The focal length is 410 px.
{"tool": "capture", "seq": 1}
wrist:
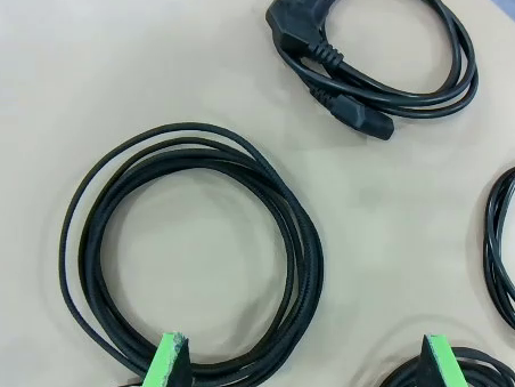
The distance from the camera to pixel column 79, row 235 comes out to 24 cm.
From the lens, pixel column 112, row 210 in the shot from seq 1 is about 24 cm away.
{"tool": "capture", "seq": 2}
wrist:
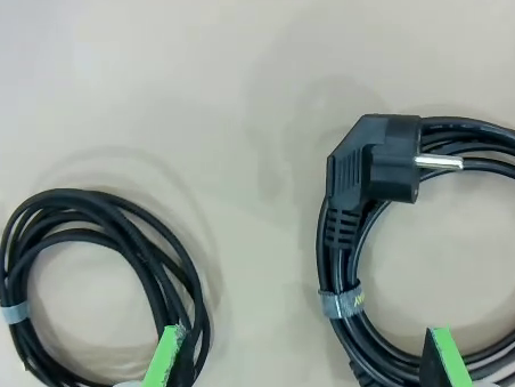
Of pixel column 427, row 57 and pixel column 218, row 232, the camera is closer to pixel column 427, row 57.
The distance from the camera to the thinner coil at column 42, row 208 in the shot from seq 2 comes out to 21 cm.
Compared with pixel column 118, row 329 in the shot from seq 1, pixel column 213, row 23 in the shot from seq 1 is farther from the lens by 6 cm.
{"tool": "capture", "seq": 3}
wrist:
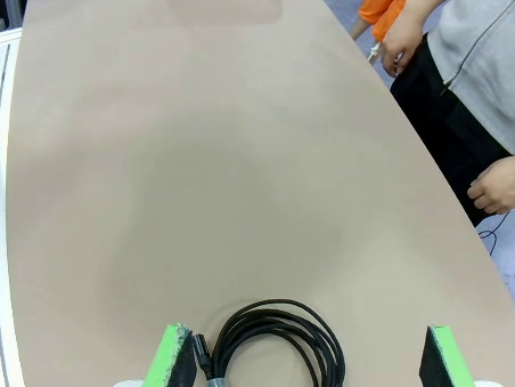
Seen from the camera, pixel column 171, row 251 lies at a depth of 44 cm.
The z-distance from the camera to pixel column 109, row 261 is 42 cm.
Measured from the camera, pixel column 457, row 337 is 43 cm away.
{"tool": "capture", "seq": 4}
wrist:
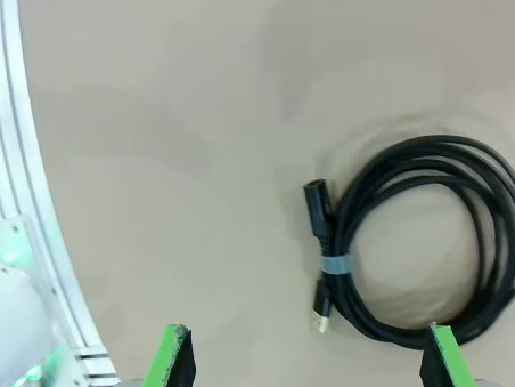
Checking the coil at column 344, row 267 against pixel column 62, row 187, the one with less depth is the coil at column 344, row 267.
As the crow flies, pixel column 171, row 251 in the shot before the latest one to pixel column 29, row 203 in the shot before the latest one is 18 cm.
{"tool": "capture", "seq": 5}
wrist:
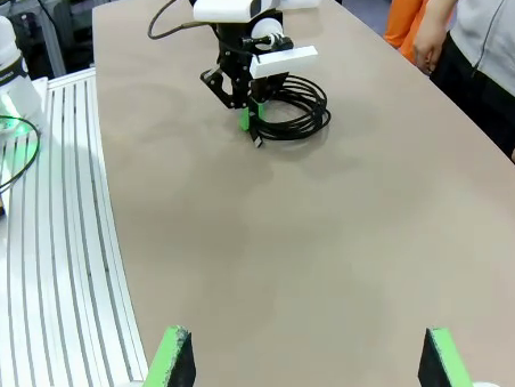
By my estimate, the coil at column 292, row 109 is 64 cm from the camera.
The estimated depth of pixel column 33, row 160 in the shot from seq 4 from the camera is 43 cm.
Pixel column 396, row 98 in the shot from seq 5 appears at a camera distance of 68 cm.
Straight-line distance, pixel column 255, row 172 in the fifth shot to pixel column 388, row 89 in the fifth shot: 32 cm.
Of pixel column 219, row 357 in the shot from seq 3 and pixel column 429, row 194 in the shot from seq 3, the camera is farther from pixel column 429, row 194 in the shot from seq 3.
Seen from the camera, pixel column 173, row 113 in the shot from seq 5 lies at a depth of 64 cm.
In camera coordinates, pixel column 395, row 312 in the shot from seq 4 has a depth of 26 cm.
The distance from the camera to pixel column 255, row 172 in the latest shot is 55 cm.
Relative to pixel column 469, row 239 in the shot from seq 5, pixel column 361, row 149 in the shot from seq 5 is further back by 11 cm.
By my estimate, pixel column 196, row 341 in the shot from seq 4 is 28 cm from the camera.
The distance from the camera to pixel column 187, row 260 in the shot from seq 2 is 20 cm.
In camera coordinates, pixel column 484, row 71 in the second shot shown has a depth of 17 cm.
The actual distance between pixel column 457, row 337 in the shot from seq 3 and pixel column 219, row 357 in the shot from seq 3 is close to 29 cm.
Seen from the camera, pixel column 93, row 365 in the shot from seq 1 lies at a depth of 23 cm.
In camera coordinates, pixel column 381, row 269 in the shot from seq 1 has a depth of 26 cm.
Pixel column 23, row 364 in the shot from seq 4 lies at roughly 41 cm from the camera.
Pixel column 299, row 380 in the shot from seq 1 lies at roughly 24 cm from the camera.
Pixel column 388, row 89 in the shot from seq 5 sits 70 cm from the camera.
